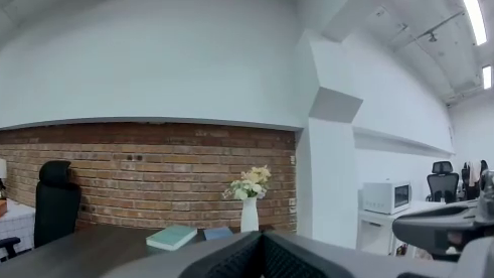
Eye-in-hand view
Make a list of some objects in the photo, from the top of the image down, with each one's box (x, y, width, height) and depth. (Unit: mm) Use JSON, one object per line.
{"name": "white microwave", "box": [360, 181, 51, 34], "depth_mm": 877}
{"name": "white flower vase", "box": [240, 196, 19, 37], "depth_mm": 717}
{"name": "teal book", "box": [146, 226, 51, 25], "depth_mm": 611}
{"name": "blue book", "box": [203, 227, 29, 14], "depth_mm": 786}

